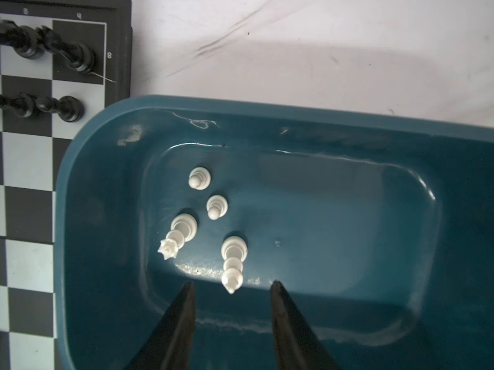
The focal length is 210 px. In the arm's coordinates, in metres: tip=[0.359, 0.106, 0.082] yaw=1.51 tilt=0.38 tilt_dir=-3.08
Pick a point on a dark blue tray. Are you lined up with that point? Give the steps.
Dark blue tray: at (470, 256)
Spot straight below the gripper: (232, 238)
Error right in the picture ≈ 0.150 m
Error up in the picture ≈ -0.002 m
Picture right, in the arm's axes = (cos(yaw), sin(yaw)) = (cos(1.51), sin(1.51)) = (0.061, 0.998)
Picture up, in the arm's axes = (-sin(yaw), cos(yaw)) = (-0.998, 0.061)
Move = error right × picture right + error up × picture up = 0.150 × (0.061, 0.998) + (-0.002) × (-0.998, 0.061) = (0.011, 0.150) m
Goal = tip + move = (0.359, 0.106) + (0.011, 0.150) = (0.370, 0.256) m
Distance to move = √(0.011² + 0.150²) = 0.150 m
Lined up (within 0.02 m)? 0.150 ≥ 0.02, so no
